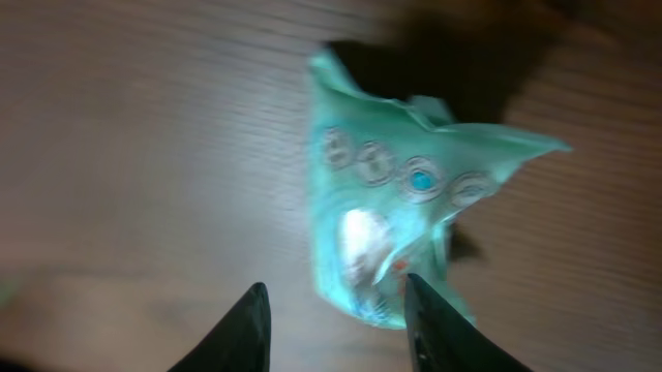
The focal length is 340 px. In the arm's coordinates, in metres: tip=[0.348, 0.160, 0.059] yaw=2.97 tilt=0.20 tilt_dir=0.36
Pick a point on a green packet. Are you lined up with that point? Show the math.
Green packet: pixel (405, 165)
Where the gripper would land: (342, 242)
Gap right in the image ≈ 0.019 m
Gap up in the image ≈ 0.032 m
Image right, in the arm's axes = (cos(yaw), sin(yaw)) = (cos(2.97), sin(2.97)) = (-0.985, 0.171)
Image up, in the arm's axes = (-sin(yaw), cos(yaw)) = (-0.171, -0.985)
Move = gap right × image right + gap up × image up = 0.019 × (-0.985, 0.171) + 0.032 × (-0.171, -0.985) = (-0.024, -0.028) m
New position = tip + move = (0.348, 0.160) + (-0.024, -0.028) = (0.324, 0.132) m
Length of the move = √((-0.024)² + (-0.028)²) = 0.037 m
Lined up (within 0.02 m)? 0.037 ≥ 0.02, so no
